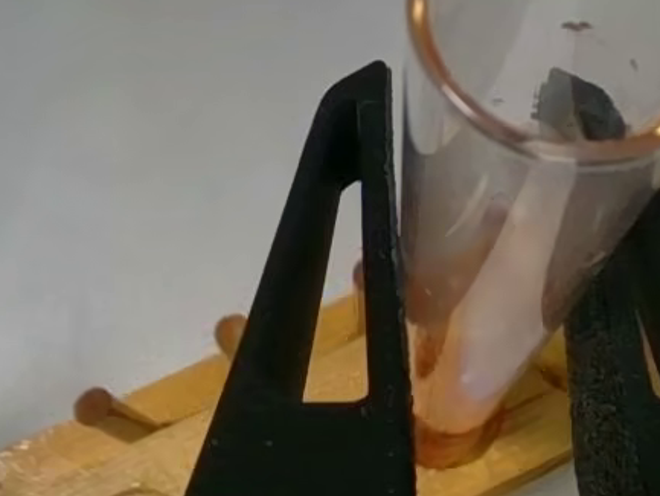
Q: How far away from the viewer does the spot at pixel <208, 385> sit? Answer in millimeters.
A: 204 mm
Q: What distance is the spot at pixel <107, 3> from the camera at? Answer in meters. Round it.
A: 0.31 m
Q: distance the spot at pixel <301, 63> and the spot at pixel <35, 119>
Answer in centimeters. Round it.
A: 8 cm
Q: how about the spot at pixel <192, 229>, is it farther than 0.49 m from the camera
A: No
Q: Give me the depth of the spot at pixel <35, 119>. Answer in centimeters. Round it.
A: 30 cm
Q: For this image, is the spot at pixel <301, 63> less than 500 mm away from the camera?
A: Yes
